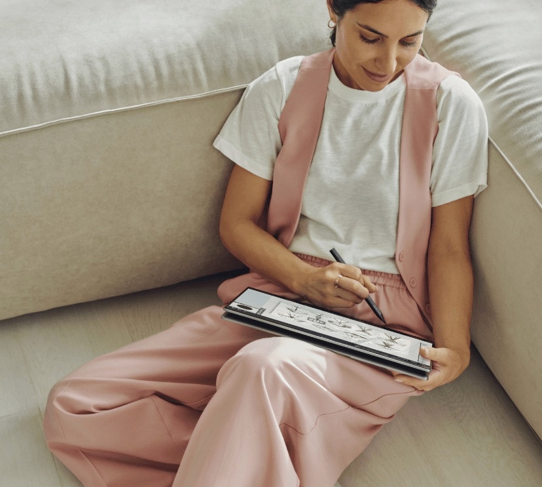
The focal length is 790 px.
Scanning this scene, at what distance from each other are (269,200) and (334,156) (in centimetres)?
15

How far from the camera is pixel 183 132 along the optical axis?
4.27 feet

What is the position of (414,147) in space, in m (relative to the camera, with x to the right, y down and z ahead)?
(0.21, -0.14, 1.17)

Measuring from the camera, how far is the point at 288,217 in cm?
123

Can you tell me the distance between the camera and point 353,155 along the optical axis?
120 cm

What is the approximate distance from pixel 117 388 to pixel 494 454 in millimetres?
614

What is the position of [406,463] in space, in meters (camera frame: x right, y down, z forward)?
(0.22, 0.35, 1.27)

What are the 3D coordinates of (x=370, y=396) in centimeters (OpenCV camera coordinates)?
(14, 22, 114)

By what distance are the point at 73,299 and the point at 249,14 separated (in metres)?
0.60

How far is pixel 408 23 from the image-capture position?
103 cm

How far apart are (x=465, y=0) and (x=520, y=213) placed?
445mm

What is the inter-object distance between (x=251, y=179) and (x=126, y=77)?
0.25 meters

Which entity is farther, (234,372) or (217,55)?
(217,55)

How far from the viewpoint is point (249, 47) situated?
129 cm

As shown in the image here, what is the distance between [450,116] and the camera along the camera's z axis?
1161 mm

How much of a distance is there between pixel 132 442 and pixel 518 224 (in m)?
0.66

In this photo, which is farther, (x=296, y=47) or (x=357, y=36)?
(x=296, y=47)

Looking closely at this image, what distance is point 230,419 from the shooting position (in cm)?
103

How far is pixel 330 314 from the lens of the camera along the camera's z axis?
114cm

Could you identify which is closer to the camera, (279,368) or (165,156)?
(279,368)

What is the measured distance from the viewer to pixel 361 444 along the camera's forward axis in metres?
1.20
